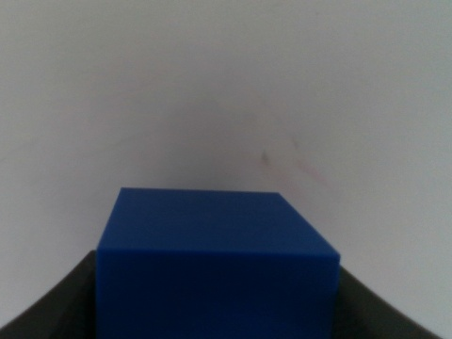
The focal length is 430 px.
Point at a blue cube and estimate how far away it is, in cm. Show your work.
Location: (218, 264)
Opposite edges: (96, 263), (338, 263)
Apparent size = 338 - 96 = 242 px
Physical size: about 5.6 cm
Distance = focal length * physical size / apparent size = 430 * 5.6 / 242 = 10.0 cm
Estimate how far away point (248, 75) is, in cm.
17.8
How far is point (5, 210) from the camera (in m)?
0.183
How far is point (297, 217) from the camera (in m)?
0.132
